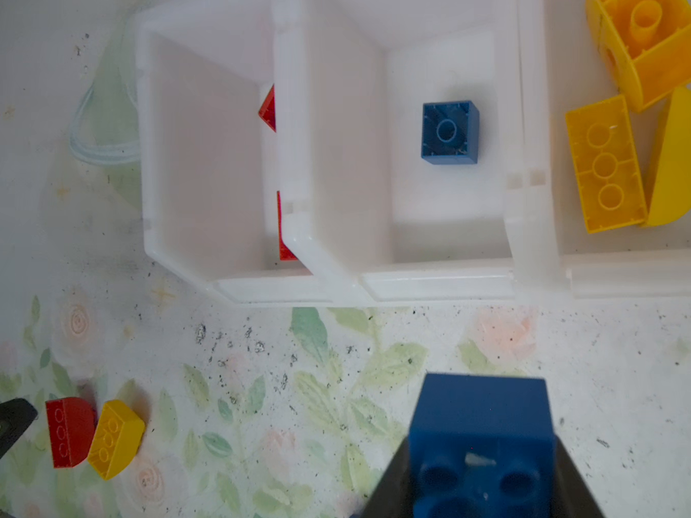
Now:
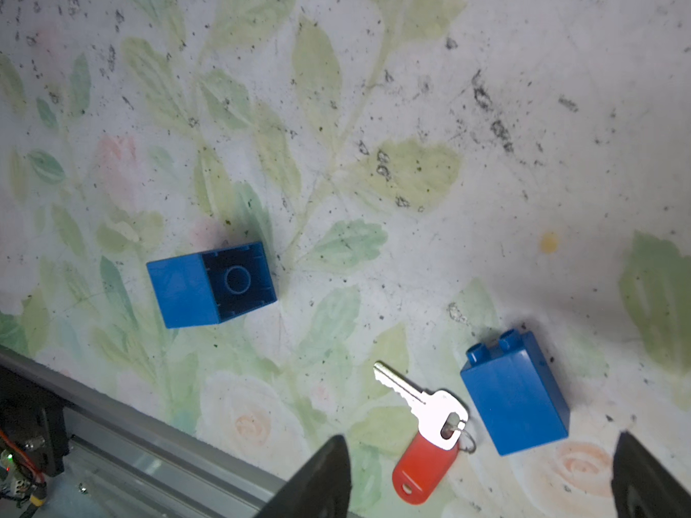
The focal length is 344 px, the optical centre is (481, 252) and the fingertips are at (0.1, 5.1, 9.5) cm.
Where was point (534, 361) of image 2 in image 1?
out of view
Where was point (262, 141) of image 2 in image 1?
[395, 444]
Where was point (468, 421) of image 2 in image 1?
out of view
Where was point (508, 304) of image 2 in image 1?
out of view
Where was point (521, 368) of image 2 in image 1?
out of view
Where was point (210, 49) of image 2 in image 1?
[360, 385]
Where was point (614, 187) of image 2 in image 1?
[639, 493]
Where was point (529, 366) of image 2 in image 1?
out of view
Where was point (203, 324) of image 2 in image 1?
out of view
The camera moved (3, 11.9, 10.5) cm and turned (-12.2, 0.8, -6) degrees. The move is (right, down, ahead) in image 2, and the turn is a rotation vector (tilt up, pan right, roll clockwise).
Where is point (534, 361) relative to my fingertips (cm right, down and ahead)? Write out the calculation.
Match in image 1: out of view, so can't triangulate
Depth: about 13.5 cm
Right of the camera: about 2.1 cm
Down from the camera: about 4.0 cm
From the fingertips = (right, down, depth) - fingertips = (2.1, 4.0, 13.5) - (0.1, 5.1, 9.5) = (2.0, -1.1, 4.0) cm
Between the fingers? no
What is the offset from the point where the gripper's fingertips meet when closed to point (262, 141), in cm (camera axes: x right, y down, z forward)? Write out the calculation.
Match in image 1: (395, 444)
Lens distortion: small, but non-square pixels can throw off triangulation
Depth: about 16.9 cm
Right of the camera: about -10.8 cm
Down from the camera: about -5.1 cm
From the fingertips = (right, down, depth) - fingertips = (-10.8, -5.1, 16.9) - (0.1, 5.1, 9.5) = (-10.9, -10.2, 7.4) cm
Between the fingers? no
